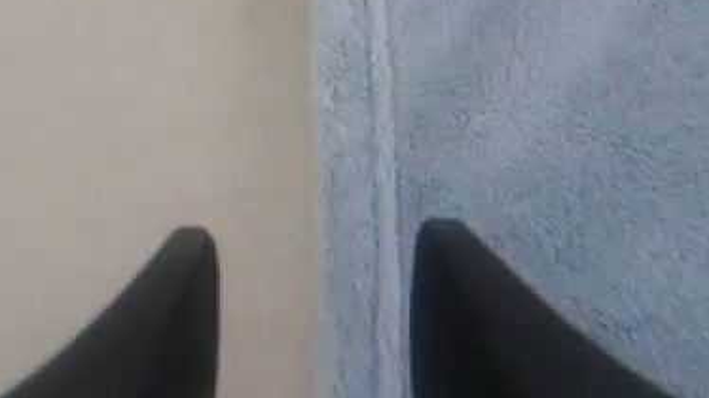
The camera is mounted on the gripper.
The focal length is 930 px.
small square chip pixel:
Can't see any small square chip
